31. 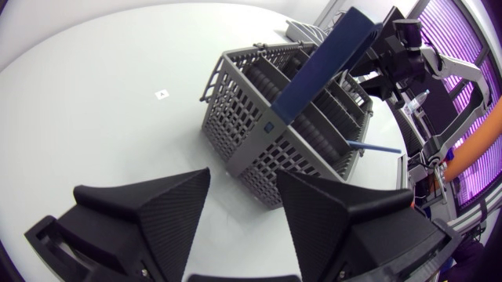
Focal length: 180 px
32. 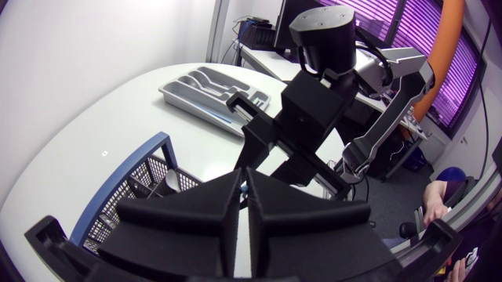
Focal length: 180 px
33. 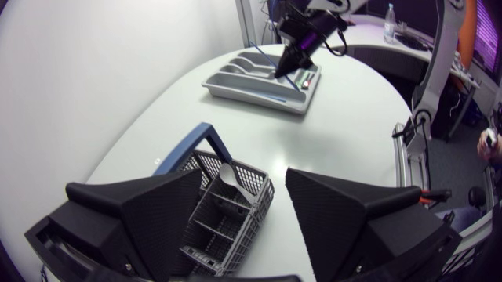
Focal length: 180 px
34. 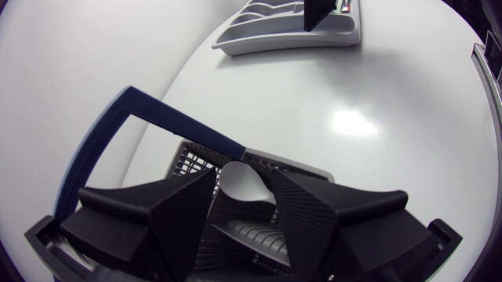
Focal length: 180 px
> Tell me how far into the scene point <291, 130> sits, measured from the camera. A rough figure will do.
About 25 cm from the camera.
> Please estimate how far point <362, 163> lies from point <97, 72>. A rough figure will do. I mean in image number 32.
Somewhere around 94 cm.
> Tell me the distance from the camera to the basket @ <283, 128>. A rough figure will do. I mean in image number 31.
Depth: 13 cm.
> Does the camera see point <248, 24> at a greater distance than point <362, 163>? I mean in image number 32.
yep
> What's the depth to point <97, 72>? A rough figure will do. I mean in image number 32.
Looks like 51 cm.
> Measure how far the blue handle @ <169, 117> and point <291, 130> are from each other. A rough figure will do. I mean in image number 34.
They're about 20 cm apart.
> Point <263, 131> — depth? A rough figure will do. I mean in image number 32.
17 cm from the camera.
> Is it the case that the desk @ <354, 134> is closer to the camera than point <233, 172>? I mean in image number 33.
nope
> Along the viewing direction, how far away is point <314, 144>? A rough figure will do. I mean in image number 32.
Close to 15 cm.
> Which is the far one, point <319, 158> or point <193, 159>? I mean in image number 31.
Point <193, 159> is deeper.
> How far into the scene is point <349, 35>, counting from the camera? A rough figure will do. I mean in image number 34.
Depth: 23 cm.
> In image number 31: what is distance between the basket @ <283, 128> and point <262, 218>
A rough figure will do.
It's about 13 cm.
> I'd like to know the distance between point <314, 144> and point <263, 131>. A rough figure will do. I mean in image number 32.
They're about 5 cm apart.
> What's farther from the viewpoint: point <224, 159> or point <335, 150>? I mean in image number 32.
My answer is point <335, 150>.
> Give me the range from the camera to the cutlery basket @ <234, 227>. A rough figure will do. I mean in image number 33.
Close to 30 cm.
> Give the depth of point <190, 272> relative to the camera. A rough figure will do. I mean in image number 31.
13 cm.
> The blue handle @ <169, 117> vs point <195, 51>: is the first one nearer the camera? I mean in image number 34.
yep
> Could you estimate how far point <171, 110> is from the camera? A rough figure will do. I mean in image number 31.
23 cm, roughly.
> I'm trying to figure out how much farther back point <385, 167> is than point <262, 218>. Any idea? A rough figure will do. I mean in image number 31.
That's about 18 cm.
